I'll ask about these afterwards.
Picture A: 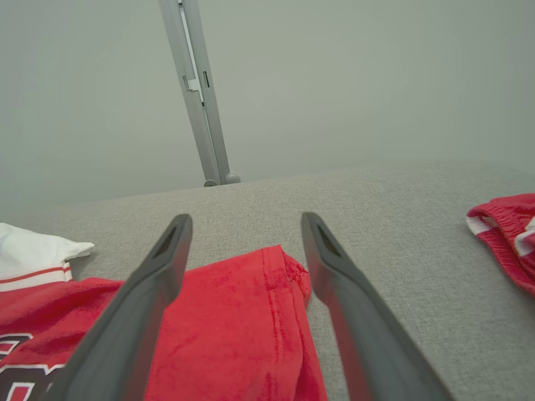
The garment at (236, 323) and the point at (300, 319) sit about 4 cm from each other.
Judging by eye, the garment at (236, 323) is 19 cm from the camera.
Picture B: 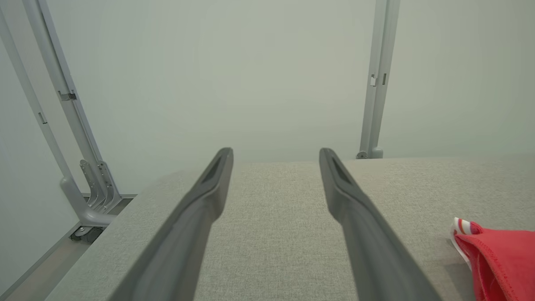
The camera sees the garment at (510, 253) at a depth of 18 cm.
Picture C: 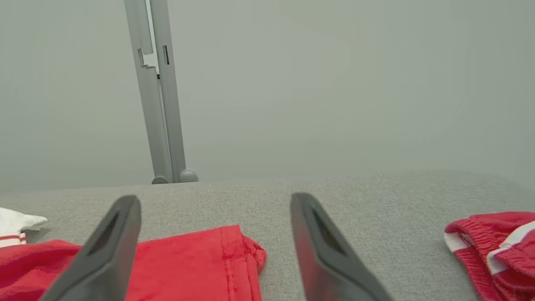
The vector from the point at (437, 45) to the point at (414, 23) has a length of 6 cm.
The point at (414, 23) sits 74 cm from the camera.
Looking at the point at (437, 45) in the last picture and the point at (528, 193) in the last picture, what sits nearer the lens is the point at (528, 193) in the last picture.
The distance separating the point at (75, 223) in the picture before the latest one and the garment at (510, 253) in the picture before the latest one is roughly 108 cm.
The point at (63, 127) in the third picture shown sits 73 cm from the camera.
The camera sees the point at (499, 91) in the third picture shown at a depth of 81 cm.
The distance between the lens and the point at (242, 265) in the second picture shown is 26 cm.
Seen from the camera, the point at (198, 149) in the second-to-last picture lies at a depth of 81 cm.
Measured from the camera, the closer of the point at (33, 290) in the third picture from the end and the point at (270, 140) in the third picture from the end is the point at (33, 290) in the third picture from the end.
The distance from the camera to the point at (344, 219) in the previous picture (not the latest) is 8 cm.
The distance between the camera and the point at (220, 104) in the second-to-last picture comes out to 73 cm.
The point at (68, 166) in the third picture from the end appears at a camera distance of 70 cm.
